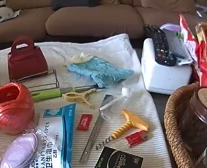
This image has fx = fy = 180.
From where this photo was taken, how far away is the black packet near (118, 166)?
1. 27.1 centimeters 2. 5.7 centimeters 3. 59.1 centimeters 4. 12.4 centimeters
1
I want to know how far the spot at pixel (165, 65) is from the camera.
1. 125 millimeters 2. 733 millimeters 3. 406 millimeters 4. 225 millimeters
3
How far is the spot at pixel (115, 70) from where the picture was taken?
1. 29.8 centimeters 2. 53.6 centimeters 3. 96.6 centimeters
2
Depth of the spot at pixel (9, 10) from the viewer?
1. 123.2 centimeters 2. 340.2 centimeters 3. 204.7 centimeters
1
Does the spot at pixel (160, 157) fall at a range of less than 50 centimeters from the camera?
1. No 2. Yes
2
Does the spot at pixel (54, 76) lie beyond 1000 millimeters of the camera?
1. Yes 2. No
2
